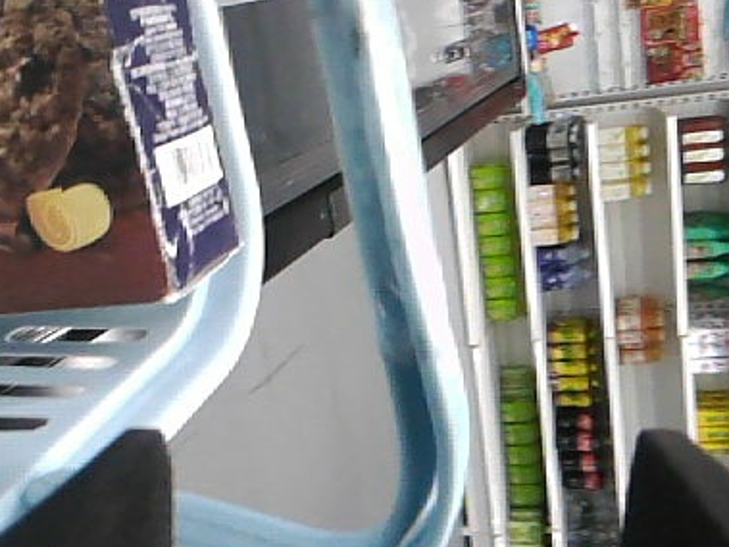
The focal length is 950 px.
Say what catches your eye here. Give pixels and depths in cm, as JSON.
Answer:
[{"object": "cookies", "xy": [10, 83], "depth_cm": 24.8}]

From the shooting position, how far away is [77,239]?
25.5 cm

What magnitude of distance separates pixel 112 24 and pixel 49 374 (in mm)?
112

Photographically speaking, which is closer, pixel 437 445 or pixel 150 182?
pixel 437 445

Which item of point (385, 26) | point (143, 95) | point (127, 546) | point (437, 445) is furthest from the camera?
point (143, 95)

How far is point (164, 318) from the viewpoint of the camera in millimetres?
311

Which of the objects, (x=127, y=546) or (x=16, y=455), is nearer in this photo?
(x=127, y=546)

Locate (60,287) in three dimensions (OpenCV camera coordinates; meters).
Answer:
(-0.082, 0.004, 0.263)

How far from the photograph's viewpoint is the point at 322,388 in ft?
9.404

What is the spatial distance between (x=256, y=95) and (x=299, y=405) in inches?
80.46

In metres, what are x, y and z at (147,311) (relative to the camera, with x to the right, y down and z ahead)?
(-0.071, 0.012, 0.316)

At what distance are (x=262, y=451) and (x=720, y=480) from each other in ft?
8.015

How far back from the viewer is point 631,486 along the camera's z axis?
0.117m

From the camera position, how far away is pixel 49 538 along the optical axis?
0.089m

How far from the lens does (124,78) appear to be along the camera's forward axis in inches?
9.41

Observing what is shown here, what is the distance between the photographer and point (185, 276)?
26.8cm

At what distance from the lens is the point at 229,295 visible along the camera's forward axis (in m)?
0.315

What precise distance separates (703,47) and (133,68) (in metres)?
3.857
